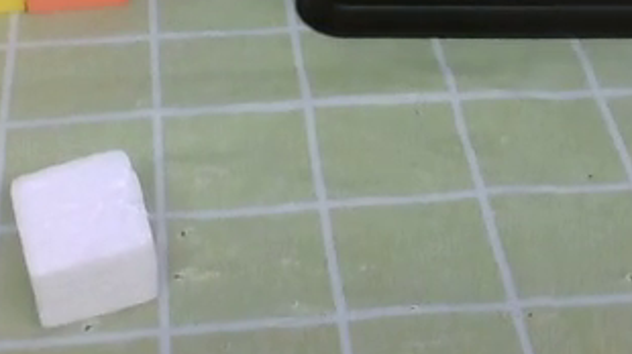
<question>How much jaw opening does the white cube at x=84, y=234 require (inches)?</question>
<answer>roughly 1.4 inches</answer>
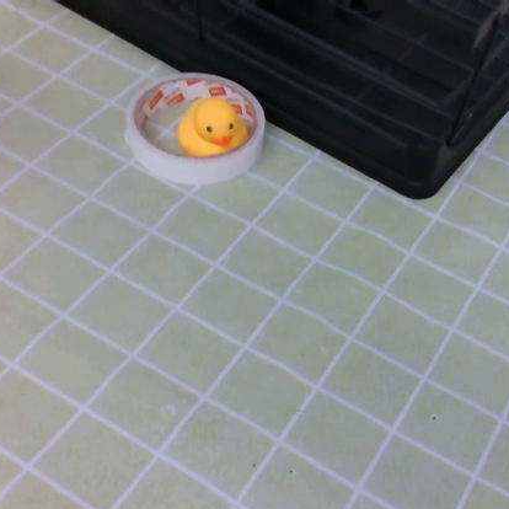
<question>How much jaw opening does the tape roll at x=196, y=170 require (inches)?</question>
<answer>roughly 3.6 inches</answer>
